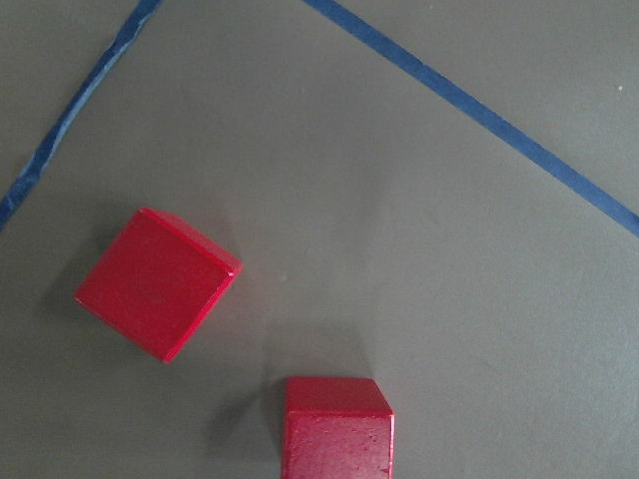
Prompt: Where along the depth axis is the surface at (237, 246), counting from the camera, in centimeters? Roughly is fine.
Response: About 25 cm

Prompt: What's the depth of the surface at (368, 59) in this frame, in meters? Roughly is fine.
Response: About 0.26 m

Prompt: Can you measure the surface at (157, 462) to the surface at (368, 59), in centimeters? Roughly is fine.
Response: About 25 cm

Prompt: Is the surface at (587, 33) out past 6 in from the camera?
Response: Yes

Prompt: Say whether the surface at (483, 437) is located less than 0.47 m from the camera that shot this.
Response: Yes

